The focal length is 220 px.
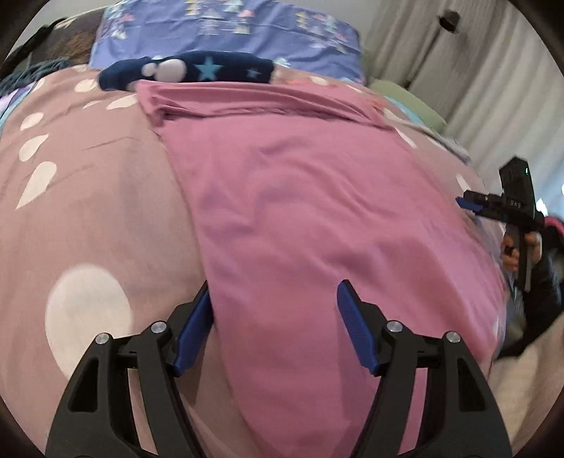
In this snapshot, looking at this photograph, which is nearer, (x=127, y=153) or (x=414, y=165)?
(x=127, y=153)

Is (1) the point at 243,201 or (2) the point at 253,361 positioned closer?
(2) the point at 253,361

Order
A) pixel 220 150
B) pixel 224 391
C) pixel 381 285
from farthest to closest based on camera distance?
pixel 220 150, pixel 381 285, pixel 224 391

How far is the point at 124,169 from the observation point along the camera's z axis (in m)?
0.138

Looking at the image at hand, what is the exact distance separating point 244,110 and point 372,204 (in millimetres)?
187

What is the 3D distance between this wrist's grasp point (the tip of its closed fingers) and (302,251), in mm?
26

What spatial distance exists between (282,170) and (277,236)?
69 millimetres

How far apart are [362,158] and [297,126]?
8.8cm

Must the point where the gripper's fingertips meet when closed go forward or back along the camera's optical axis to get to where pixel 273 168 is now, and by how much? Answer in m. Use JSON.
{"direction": "forward", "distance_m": 0.046}

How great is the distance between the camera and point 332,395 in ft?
0.285

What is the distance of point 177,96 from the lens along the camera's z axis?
21.6 centimetres

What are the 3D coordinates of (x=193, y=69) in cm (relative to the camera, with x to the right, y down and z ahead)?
(-16.2, -30.3, 30.3)

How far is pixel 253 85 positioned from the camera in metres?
0.255

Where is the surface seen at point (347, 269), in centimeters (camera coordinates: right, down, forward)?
(4.5, 2.7, 13.7)

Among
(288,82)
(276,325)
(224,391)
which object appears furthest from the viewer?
(288,82)

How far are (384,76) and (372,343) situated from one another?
1.707 meters

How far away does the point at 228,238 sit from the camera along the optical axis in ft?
0.402

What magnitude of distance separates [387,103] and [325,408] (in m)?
1.027

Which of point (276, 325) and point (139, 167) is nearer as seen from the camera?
point (276, 325)

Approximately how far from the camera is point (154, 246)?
11.2cm

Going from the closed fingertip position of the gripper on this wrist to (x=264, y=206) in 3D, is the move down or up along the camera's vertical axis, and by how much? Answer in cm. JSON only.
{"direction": "up", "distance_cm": 5.0}

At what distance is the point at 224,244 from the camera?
0.394 feet

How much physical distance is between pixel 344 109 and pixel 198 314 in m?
0.386

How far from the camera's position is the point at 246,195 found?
0.149 meters

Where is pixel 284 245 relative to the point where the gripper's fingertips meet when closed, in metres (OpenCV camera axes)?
(0.004, -0.024, 0.003)

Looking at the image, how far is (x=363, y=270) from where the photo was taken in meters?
0.140

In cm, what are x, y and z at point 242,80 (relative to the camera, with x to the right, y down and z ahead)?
(-7.4, -29.7, 35.6)
